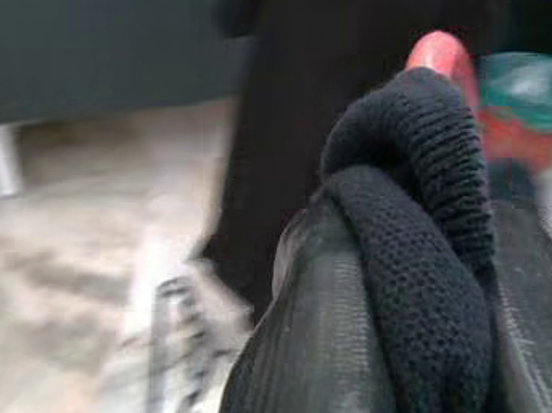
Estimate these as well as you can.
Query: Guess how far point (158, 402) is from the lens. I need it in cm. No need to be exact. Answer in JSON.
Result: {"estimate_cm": 103}
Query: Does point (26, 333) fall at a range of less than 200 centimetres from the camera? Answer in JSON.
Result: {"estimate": true}
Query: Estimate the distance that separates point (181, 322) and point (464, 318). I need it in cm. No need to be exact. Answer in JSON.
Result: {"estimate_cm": 113}
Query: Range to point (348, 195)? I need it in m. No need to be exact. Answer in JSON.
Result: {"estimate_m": 0.08}
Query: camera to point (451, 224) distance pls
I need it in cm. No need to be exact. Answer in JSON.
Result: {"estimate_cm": 7}
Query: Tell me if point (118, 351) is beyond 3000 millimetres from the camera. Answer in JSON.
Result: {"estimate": false}
